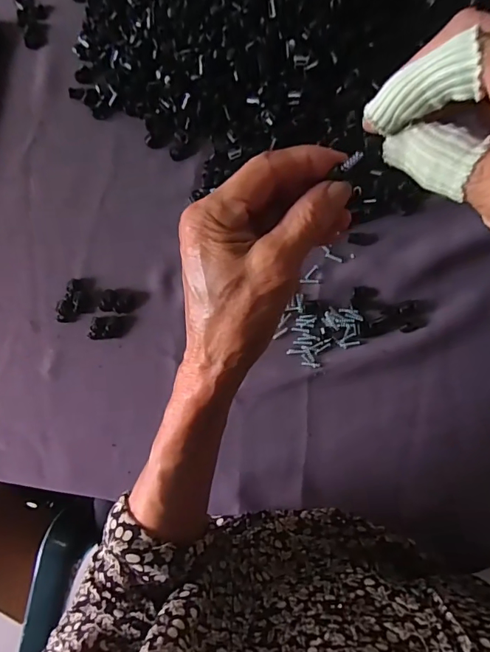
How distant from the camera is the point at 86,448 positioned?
0.399 meters

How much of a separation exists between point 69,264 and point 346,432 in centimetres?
29.6

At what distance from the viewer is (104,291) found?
1.333 feet

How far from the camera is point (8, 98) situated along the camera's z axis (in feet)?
1.426

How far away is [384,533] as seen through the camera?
0.361 m

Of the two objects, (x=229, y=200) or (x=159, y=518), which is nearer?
(x=229, y=200)

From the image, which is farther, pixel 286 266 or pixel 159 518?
pixel 159 518

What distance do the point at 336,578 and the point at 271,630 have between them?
0.066 meters

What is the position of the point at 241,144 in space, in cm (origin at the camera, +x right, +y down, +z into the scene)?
(-0.4, -16.0, 41.5)

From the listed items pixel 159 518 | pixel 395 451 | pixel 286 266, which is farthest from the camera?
pixel 395 451

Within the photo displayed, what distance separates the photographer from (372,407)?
0.404 m

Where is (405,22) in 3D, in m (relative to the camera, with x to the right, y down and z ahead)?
(0.136, -0.259, 0.423)

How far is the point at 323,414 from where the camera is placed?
404 millimetres

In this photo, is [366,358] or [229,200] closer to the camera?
[229,200]

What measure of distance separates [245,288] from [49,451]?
294mm

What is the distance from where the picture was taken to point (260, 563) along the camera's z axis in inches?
12.54

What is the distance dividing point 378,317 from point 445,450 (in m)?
0.124

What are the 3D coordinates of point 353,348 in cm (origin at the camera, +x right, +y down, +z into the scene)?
(9.2, 2.1, 40.1)

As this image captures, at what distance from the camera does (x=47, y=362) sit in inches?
16.17

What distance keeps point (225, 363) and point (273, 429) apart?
0.195 m

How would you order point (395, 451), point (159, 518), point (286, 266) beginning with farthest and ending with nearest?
point (395, 451), point (159, 518), point (286, 266)

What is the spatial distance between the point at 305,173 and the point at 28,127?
336 millimetres

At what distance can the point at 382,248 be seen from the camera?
0.413 m
